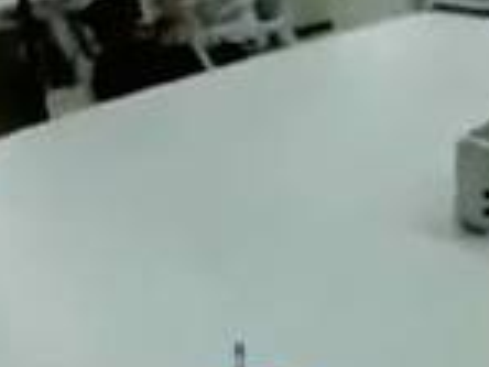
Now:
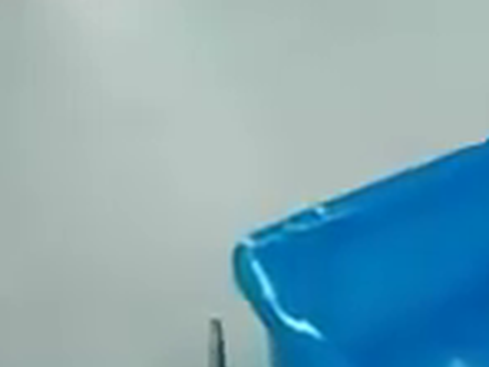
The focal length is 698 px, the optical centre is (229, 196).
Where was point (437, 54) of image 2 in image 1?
[213, 288]
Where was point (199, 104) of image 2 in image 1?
[8, 359]
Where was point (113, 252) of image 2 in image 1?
out of view
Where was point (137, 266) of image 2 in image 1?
out of view
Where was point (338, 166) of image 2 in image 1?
out of view
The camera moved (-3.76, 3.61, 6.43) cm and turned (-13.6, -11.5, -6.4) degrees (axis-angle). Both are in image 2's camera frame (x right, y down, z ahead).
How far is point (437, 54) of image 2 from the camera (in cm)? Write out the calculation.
In image 1: (213, 288)
Lens distortion: too large to triangulate
Estimated depth ≈ 37.0 cm
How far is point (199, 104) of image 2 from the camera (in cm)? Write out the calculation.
In image 1: (8, 359)
Lens distortion: too large to triangulate
Estimated depth ≈ 35.2 cm
